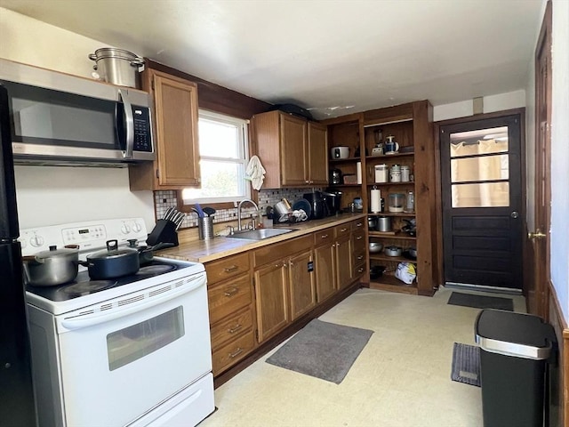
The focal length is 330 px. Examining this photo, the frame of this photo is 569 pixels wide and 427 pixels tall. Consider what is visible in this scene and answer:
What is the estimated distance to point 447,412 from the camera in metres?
1.82

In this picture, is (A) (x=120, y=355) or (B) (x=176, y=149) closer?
(A) (x=120, y=355)

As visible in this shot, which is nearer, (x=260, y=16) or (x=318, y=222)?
(x=260, y=16)

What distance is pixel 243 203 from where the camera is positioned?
10.5ft

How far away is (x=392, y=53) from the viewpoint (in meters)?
2.37

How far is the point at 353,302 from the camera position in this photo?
3.62m

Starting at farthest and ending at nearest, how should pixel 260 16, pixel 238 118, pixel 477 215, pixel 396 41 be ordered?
1. pixel 477 215
2. pixel 238 118
3. pixel 396 41
4. pixel 260 16

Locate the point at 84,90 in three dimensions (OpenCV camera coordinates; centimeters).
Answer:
(-105, -65, 172)

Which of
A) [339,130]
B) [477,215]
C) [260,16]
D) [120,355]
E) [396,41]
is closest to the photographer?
[120,355]

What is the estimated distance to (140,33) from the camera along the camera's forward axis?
6.38 feet

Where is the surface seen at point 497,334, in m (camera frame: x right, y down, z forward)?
(1.00, 0.56, 1.52)

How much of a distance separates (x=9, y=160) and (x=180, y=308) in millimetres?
988

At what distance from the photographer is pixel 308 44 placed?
85.6 inches

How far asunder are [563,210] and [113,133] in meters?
2.17

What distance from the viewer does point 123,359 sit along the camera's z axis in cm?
147

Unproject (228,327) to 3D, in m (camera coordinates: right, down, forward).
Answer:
(-0.37, 0.75, 2.15)

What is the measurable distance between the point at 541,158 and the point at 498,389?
4.86 feet

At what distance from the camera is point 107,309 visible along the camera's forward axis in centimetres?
137

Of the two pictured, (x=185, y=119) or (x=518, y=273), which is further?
(x=518, y=273)

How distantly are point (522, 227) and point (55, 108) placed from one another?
170 inches

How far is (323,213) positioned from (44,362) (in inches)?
117

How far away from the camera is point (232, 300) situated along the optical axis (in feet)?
7.16

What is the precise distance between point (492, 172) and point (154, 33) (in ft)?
12.0
